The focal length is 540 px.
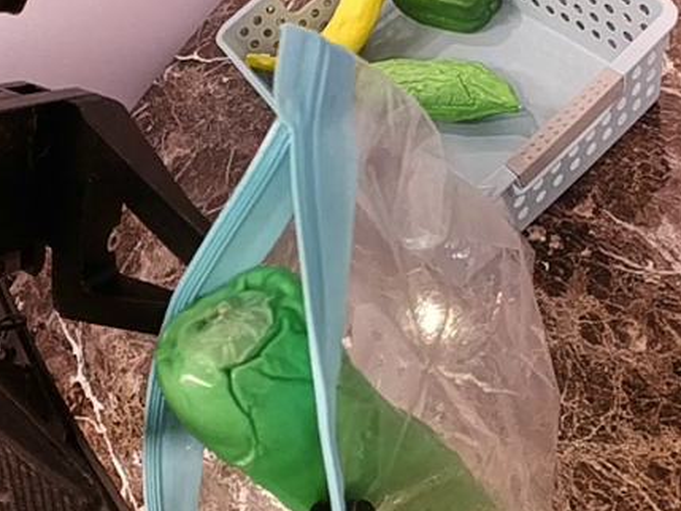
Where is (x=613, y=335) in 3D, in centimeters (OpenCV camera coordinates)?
(15.0, 4.4, 27.2)

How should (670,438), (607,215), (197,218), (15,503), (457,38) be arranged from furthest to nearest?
1. (457,38)
2. (607,215)
3. (670,438)
4. (197,218)
5. (15,503)

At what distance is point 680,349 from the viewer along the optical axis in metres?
0.250

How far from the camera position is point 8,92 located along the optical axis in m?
0.124

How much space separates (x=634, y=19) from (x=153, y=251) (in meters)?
0.424

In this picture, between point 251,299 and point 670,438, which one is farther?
point 670,438

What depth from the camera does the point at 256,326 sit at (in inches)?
3.36

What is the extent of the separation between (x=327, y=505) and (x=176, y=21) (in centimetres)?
68.4

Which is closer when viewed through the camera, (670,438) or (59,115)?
(59,115)

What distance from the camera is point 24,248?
14.4 centimetres

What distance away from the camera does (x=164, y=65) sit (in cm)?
65.1

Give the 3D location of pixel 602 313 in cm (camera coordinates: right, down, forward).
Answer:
(14.6, 3.3, 27.9)

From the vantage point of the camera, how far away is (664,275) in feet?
0.885

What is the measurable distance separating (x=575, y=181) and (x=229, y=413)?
296mm

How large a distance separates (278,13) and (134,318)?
36.3cm

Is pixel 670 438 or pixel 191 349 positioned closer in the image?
pixel 191 349

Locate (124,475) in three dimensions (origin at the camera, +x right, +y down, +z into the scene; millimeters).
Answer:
(-171, 175, 385)

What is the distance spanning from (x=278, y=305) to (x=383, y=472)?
3.9cm

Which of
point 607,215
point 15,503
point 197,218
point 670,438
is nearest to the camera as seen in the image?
point 15,503

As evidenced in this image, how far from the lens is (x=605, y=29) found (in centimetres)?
31.0

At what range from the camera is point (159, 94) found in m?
0.588

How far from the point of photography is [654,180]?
0.293m

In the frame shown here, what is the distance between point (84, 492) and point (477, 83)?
1.079 ft
